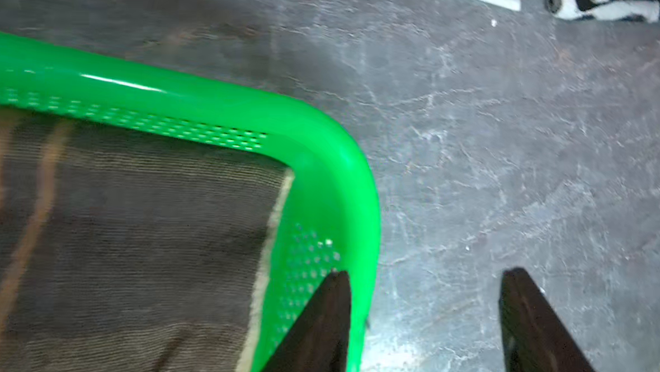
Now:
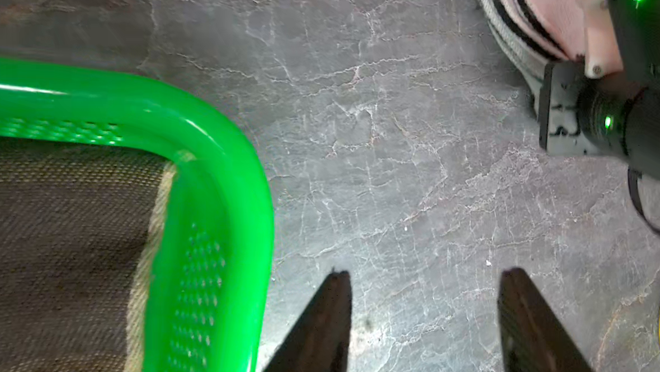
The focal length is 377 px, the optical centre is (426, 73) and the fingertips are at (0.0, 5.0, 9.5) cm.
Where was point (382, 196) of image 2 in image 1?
[447, 215]
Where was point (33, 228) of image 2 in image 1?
[190, 214]
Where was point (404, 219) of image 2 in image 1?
[466, 238]
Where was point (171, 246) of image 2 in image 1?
[282, 240]
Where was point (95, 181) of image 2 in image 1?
[238, 179]
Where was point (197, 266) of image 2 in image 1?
[304, 259]
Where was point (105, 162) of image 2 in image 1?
[246, 164]
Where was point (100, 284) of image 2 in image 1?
[235, 265]
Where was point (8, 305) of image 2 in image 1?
[169, 273]
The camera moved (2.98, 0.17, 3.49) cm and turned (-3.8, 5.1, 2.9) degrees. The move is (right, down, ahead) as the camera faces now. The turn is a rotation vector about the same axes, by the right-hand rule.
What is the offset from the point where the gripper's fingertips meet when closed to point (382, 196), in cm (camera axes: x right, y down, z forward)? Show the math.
Same point in image 1: (447, 215)
Lens distortion: small
Corrected for the turn = (447, 215) rotated by (3.8, -5.1, -2.9) degrees = (420, 187)
Shift in x = 420 - 382 = 38 px
Pixels from centre = 420 - 426 = -6 px
Depth = (focal length * move right - pixels from centre * move ahead) / shift = (377 * 2.98 - (-6) * 3.49) / 38 = (1123.46 - (-20.94)) / 38 = 1144.4 / 38 = 30.1 cm
Right of the camera ~ -3.5 cm
Down from the camera ~ 9.1 cm
From the fingertips = (right, down, depth) - fingertips = (-3.5, 9.1, 30.1) - (0.0, 5.0, 9.5) = (-3.5, 4.1, 20.6) cm
Would the fingertips close on that exact spot? no
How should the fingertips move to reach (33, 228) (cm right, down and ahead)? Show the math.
Same point in image 1: (190, 214)
Lens distortion: small
Corrected for the turn = (190, 214) rotated by (3.8, -5.1, -2.9) degrees = (154, 207)
Shift in x = 154 - 33 = 121 px
Pixels from centre = 154 - 426 = -272 px
Depth = (focal length * move right - pixels from centre * move ahead) / shift = (377 * 2.98 - (-272) * 3.49) / 121 = (1123.46 - (-949.28)) / 121 = 2072.74 / 121 = 17.1 cm
Right of the camera ~ -17.9 cm
Down from the camera ~ 6.6 cm
From the fingertips = (right, down, depth) - fingertips = (-17.9, 6.6, 17.1) - (0.0, 5.0, 9.5) = (-17.9, 1.6, 7.6) cm
Would the fingertips close on that exact spot? no
